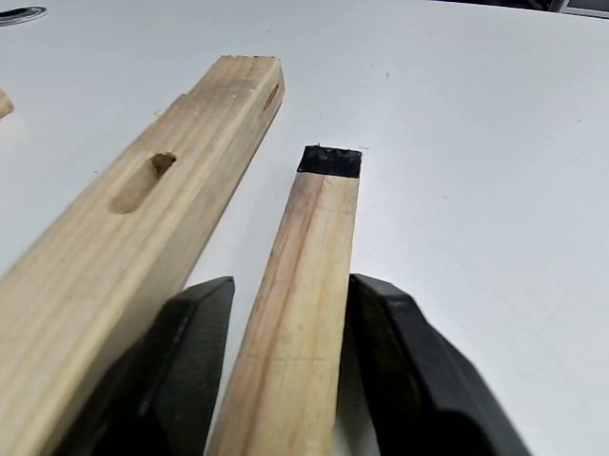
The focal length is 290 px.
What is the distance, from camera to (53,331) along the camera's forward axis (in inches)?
2.75

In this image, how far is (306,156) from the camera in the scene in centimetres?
12.1

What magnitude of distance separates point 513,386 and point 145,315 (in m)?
0.114

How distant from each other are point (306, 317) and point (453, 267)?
0.070 meters

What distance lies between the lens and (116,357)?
71 mm

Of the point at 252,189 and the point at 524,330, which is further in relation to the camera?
the point at 252,189

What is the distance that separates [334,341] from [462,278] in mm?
67

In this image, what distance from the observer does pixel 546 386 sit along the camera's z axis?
9.1 cm

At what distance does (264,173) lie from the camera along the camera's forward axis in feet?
0.481

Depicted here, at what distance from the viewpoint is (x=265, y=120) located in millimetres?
159

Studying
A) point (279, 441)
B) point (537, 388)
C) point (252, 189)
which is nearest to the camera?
point (279, 441)

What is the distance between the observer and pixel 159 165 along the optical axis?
115 mm

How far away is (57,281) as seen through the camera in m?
0.078

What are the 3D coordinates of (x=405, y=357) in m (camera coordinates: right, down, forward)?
(0.021, 0.022, 0.059)

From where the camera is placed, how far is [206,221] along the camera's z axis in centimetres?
10.9

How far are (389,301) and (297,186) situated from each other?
5.9 cm

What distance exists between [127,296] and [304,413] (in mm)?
53

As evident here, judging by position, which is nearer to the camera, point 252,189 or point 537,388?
point 537,388

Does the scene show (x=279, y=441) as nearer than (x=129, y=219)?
Yes

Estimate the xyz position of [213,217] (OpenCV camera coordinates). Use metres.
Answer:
(-0.035, -0.013, 0.113)

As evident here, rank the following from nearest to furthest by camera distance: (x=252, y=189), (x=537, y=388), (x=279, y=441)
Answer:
1. (x=279, y=441)
2. (x=537, y=388)
3. (x=252, y=189)

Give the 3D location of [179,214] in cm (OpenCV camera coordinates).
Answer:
(-3.9, -1.1, 9.3)

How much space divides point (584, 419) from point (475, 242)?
0.067m
